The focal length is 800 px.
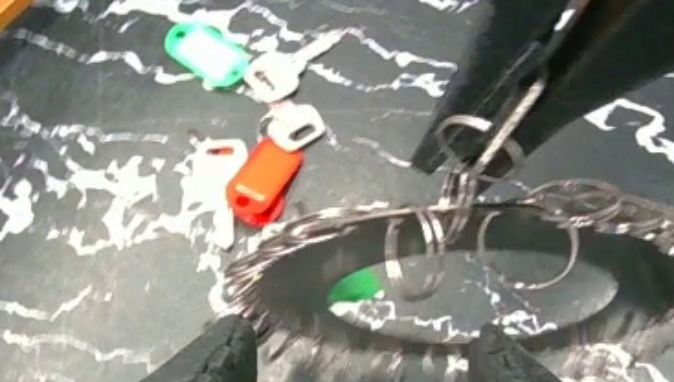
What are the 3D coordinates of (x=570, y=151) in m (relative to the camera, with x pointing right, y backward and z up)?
(0.112, -0.377, 0.019)

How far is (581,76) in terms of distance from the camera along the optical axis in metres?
0.14

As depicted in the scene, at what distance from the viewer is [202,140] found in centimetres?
38.2

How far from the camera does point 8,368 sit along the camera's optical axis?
343 millimetres

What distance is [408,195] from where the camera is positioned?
370mm

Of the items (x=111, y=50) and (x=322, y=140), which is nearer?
(x=322, y=140)

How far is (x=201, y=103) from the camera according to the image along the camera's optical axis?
15.50 inches

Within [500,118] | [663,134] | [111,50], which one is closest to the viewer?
[500,118]

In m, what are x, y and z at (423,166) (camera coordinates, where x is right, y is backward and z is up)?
(0.019, -0.175, 0.005)

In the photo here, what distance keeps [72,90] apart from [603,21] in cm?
32.4

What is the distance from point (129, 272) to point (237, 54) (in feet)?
0.39

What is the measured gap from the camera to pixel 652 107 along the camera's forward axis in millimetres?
386

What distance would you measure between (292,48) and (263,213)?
3.63 inches

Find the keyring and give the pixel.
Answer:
(663,281)

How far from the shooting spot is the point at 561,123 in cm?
14.7

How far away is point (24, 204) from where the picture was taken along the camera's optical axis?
375 mm

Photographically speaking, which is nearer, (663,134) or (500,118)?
(500,118)

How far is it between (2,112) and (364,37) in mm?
181
